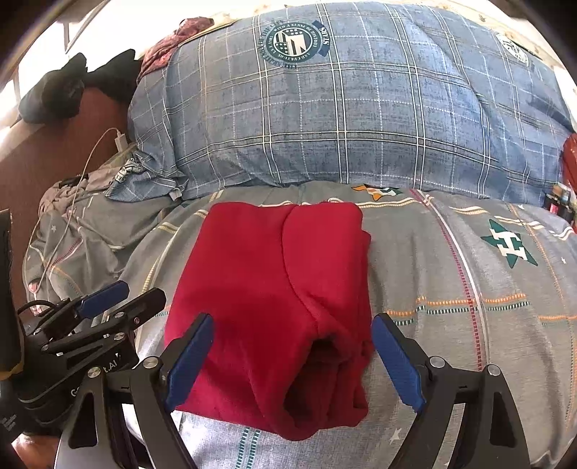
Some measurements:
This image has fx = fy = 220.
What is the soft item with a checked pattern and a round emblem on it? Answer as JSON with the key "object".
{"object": "a large plaid cushion or padded fabric item"}
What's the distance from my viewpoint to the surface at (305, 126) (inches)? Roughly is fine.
16 in.
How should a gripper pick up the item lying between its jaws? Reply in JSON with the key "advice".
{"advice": "Close gently on a raised fold of the soft cloth, then lift slowly so it does not slip or snag the fabric underneath."}
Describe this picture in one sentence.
A black gripper with blue pads reaches toward a bunched-up red cloth item on a grey patterned fabric, with a large blue plaid cushion-like item behind it.
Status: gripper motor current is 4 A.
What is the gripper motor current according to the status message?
It is 4 A.
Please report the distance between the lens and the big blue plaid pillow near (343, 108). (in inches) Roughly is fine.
15 in.
